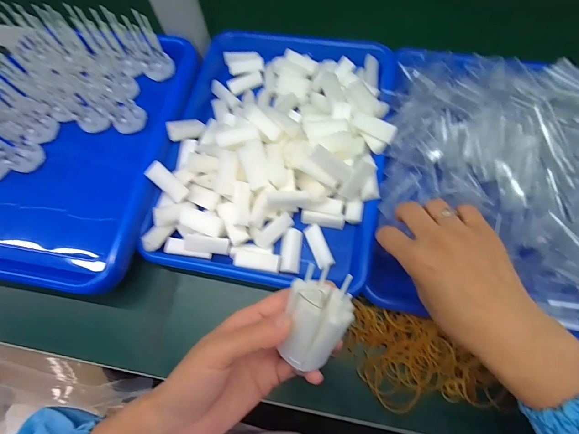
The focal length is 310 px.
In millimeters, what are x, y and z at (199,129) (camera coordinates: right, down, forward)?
(-110, -108, 385)

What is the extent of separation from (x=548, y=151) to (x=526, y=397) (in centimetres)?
21.3

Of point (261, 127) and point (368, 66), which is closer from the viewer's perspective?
point (261, 127)

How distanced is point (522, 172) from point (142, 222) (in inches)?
15.01

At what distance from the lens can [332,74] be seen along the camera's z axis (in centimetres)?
38.6

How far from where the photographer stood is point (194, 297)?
0.344 m

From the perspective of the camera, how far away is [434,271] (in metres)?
0.234

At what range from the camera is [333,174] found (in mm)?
325

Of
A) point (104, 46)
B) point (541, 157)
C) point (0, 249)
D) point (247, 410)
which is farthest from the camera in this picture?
point (104, 46)

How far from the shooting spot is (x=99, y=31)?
0.382 metres

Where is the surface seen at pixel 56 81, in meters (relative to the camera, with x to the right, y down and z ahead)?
(-0.291, -0.169, 0.390)

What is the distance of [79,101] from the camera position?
386 millimetres

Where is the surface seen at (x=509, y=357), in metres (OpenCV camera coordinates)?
(0.143, 0.091, 0.203)

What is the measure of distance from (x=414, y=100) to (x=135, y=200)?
0.329m

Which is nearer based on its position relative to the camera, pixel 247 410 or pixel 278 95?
pixel 247 410

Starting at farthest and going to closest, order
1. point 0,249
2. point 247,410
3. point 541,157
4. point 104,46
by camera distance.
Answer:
point 104,46 → point 0,249 → point 541,157 → point 247,410

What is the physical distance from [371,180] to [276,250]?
4.89 inches

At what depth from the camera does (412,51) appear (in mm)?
393

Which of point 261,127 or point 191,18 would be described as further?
point 191,18

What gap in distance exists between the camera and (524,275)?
0.997 feet

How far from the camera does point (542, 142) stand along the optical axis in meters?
0.284

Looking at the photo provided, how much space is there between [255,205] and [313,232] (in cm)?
6.7

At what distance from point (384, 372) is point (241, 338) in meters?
0.168
